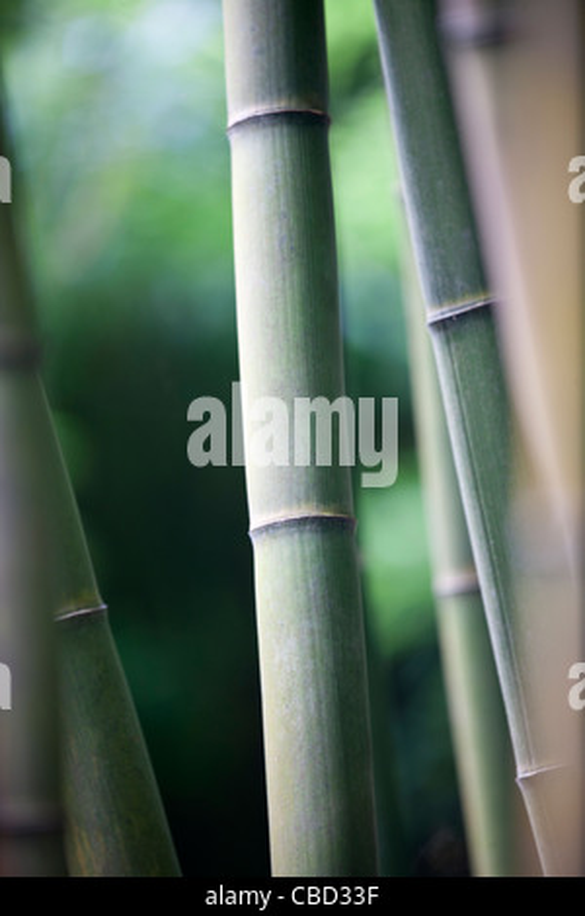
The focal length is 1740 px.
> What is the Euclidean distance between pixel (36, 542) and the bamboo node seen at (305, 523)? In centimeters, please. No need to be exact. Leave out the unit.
16
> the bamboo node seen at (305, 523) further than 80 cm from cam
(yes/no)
Yes
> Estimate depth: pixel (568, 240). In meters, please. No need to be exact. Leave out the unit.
1.08
